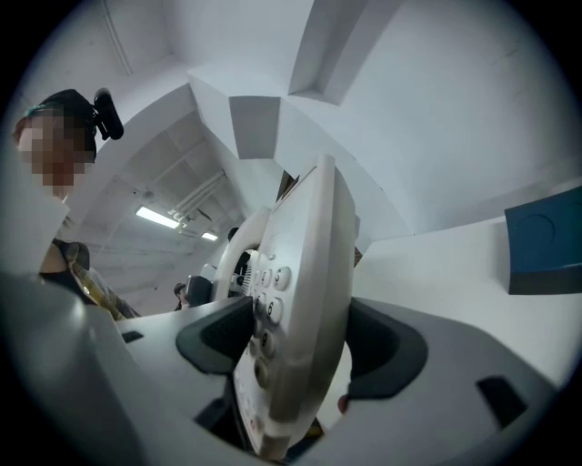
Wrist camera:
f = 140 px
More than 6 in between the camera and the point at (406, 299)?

yep

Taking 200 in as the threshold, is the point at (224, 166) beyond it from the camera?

nope

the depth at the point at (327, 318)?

2.5 in

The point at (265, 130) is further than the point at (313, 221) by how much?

18.6 in

